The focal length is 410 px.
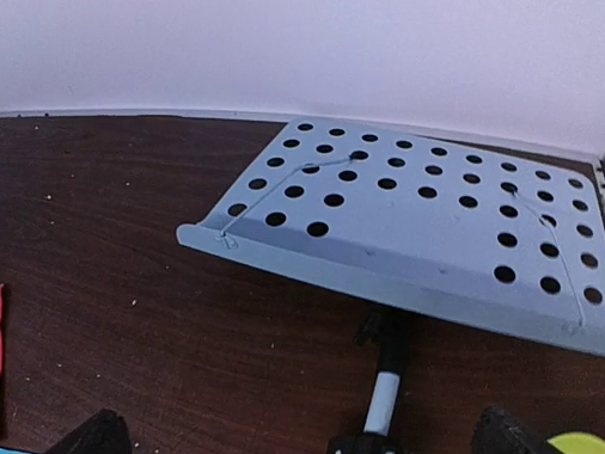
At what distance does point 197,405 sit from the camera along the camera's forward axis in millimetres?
337

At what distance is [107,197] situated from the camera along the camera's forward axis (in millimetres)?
495

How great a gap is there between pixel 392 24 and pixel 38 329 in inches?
21.02

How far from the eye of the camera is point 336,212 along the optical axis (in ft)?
1.272

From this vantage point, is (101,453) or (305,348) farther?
(305,348)

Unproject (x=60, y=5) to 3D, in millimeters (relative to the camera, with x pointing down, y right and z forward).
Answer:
(-329, -358, 464)

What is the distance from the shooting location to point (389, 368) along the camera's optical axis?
1.006ft

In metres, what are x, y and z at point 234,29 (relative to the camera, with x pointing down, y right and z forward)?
(-0.246, -0.083, 0.459)

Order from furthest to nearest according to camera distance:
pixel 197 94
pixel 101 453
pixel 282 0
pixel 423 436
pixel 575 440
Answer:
pixel 197 94
pixel 282 0
pixel 423 436
pixel 575 440
pixel 101 453

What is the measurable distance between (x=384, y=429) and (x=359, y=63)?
396 millimetres

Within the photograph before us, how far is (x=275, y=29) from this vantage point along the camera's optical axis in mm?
448

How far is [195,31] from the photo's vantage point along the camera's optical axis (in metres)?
0.473

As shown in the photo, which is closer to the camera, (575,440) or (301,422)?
(575,440)

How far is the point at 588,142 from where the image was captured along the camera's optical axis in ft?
1.464

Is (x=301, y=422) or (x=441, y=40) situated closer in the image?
(x=301, y=422)

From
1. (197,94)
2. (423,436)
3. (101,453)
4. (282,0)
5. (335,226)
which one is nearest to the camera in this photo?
(101,453)

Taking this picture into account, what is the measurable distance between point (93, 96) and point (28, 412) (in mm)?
513

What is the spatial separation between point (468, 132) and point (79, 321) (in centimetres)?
52.8

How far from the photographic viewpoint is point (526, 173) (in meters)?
0.415

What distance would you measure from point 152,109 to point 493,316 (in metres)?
0.558

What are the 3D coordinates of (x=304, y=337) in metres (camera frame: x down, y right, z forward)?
(0.102, 0.002, 0.366)

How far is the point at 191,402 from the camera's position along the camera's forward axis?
33.9 cm

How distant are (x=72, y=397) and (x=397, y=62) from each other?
0.519 metres
